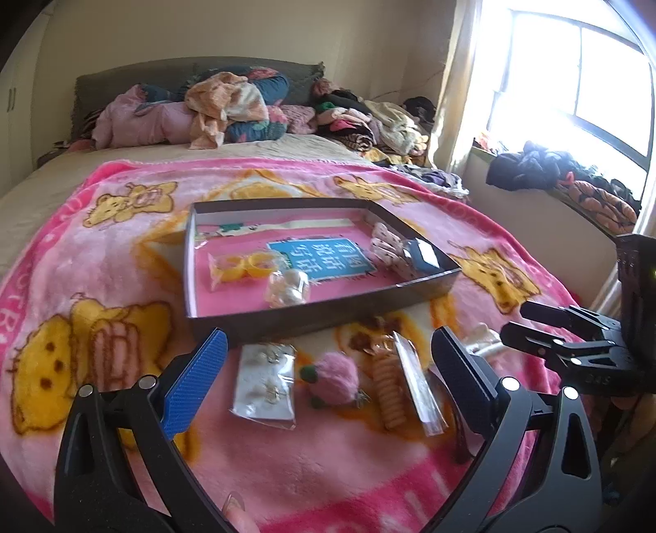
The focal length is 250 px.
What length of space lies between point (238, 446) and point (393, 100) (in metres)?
2.79

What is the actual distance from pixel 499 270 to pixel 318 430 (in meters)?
0.40

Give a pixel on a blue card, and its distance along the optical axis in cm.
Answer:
(324,258), 31.3 cm

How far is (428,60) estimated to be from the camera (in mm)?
1654

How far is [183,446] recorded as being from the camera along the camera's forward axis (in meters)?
0.11

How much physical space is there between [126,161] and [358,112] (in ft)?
5.04

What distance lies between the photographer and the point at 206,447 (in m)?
0.12

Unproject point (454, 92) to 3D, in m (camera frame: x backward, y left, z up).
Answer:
(-1.409, -0.956, 1.272)

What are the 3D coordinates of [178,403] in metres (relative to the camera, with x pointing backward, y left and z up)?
(-0.063, 0.049, -0.047)

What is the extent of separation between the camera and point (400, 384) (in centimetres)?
17.0

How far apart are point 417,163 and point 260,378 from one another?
1.98 m

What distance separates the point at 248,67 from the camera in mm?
1119

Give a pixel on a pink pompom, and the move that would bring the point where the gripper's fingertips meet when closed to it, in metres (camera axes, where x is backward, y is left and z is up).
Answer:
(336, 379), offset (-0.018, -0.006, -0.041)

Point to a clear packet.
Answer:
[416, 386]

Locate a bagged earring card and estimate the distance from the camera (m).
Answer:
[265, 388], 0.151 m

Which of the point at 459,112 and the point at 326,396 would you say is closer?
the point at 326,396

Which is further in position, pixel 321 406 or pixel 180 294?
pixel 180 294

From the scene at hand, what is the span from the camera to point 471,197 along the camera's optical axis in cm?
166.3

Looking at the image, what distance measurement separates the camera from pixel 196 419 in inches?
5.05

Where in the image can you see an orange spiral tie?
(390,398)

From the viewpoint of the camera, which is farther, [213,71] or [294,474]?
[213,71]

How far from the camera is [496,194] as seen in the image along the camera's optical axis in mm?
1465

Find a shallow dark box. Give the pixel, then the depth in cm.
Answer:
(312, 318), 20.2 cm
